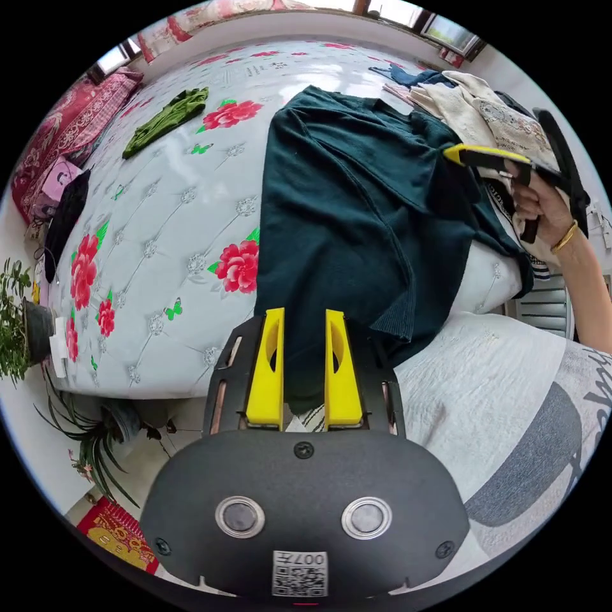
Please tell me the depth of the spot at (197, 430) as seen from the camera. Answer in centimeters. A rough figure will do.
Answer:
Roughly 98 cm
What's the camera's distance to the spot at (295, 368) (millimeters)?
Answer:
Roughly 229 mm
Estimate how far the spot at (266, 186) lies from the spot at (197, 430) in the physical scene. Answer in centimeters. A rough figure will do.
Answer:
Roughly 151 cm
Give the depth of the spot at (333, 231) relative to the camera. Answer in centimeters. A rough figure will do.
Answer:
Roughly 23 cm
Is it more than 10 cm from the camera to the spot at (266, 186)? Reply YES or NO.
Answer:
YES
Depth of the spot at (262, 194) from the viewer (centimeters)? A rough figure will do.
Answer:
Roughly 23 cm
